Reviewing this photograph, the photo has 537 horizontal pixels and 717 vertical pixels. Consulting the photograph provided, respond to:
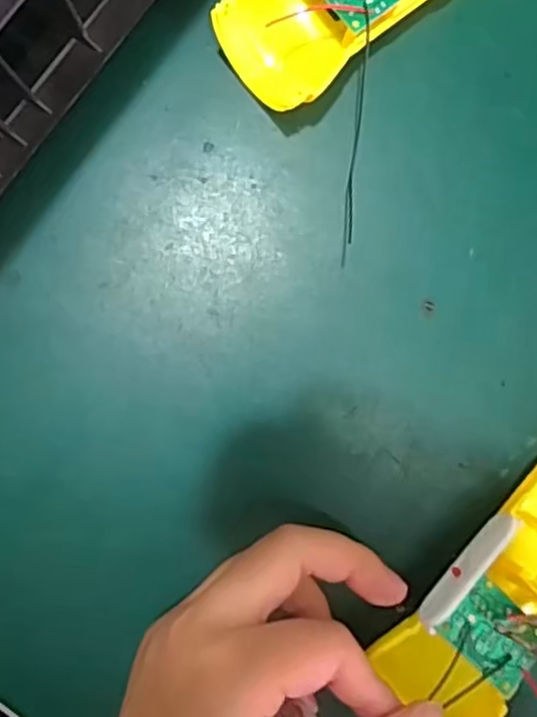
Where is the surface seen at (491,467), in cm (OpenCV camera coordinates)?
(9.0, 4.2, 27.5)

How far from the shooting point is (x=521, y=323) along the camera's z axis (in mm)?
278

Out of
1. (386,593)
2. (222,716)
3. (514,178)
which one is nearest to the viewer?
(222,716)

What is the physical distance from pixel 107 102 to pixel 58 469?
0.492 ft

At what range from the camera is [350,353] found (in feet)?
0.902

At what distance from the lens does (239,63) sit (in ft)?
0.839

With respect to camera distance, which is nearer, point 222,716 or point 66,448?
point 222,716

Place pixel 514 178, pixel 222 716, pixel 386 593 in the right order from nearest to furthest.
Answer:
pixel 222 716, pixel 386 593, pixel 514 178

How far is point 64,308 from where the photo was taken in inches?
10.63

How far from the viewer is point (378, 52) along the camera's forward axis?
0.861 feet

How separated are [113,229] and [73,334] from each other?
46 millimetres

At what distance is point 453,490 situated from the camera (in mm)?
276

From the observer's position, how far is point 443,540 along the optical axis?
0.903ft

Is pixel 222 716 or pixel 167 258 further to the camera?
pixel 167 258

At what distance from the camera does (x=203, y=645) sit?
8.62 inches

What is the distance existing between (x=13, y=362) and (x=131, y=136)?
0.342ft

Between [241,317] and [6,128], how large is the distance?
0.120 meters

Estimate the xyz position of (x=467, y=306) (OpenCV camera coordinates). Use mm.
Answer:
(83, -22, 276)

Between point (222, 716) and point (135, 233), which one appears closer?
point (222, 716)

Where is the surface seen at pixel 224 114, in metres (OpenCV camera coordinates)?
(-0.019, -0.103, 0.268)

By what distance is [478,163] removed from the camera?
27.5cm

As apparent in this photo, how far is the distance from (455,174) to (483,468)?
122 millimetres

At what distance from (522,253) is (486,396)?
0.206 ft
